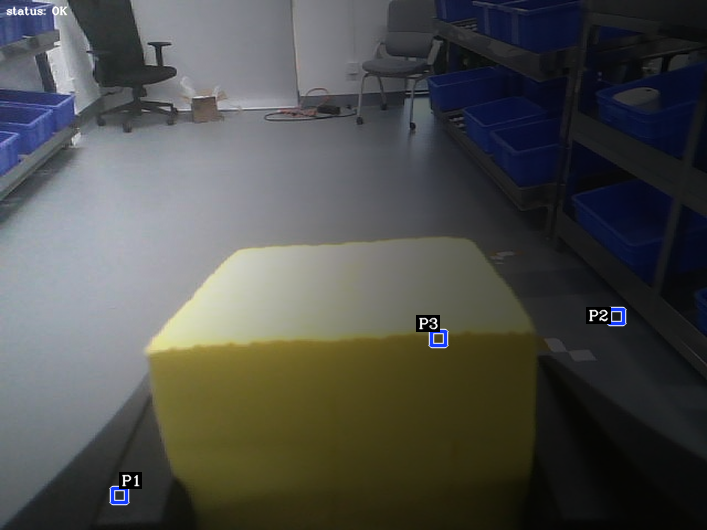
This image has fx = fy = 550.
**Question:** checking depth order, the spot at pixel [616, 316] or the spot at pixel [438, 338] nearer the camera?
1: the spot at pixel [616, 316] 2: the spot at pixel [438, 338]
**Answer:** 2

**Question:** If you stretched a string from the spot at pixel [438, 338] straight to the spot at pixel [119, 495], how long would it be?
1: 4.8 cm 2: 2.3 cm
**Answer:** 1

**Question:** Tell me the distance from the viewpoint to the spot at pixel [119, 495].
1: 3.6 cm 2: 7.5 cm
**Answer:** 2

